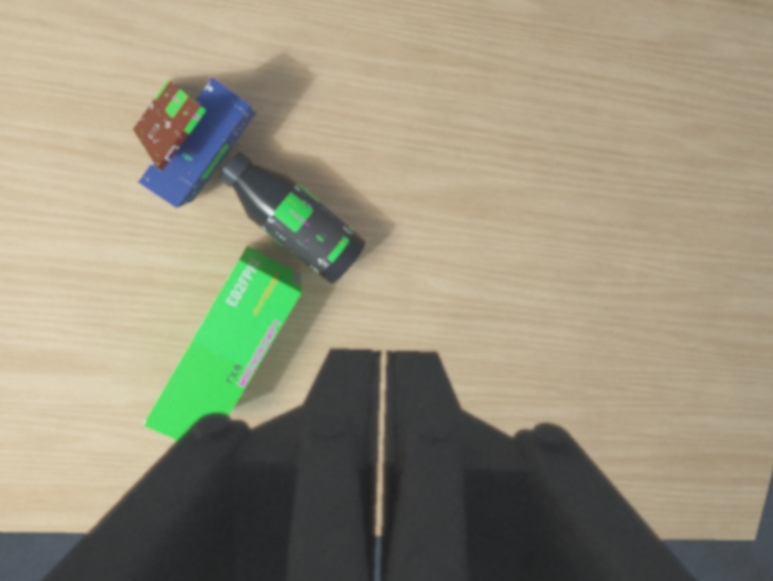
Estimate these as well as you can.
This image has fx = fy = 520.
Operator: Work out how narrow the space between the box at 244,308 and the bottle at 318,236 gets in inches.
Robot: 0.6
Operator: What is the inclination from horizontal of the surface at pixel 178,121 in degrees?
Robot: 61
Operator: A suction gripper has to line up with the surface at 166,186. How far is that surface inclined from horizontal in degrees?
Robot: 0
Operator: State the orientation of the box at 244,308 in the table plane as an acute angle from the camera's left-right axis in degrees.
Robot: 59
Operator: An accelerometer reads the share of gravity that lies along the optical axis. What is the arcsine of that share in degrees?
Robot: 73
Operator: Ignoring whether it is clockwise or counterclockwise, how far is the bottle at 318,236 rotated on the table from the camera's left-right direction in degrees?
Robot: 41
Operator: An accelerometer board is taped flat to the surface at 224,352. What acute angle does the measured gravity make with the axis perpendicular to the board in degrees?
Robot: 0
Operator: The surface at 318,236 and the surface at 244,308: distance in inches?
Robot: 3.3
